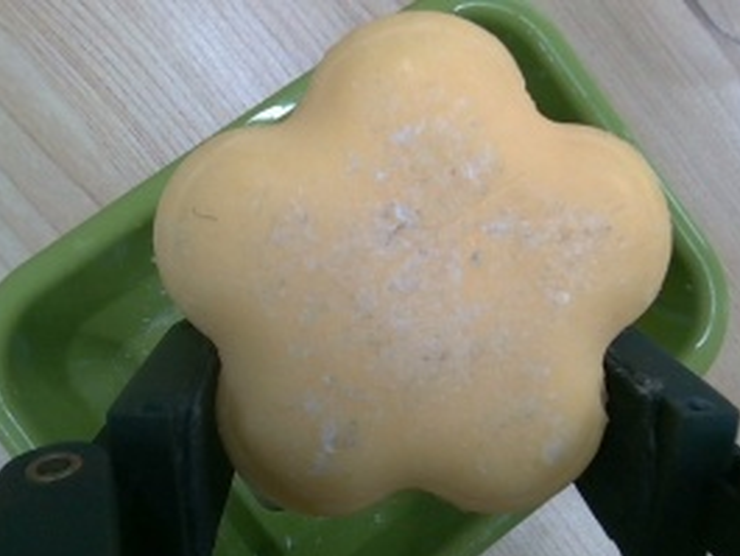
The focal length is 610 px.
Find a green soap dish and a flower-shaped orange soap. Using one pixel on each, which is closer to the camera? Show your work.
Green soap dish: pixel (65, 336), depth: about 11.7 cm
Flower-shaped orange soap: pixel (414, 264), depth: about 6.8 cm
Depths: 6.8 < 11.7
Closer: flower-shaped orange soap
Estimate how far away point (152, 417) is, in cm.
6.6
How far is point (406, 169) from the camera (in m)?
0.067
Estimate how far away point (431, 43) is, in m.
0.068
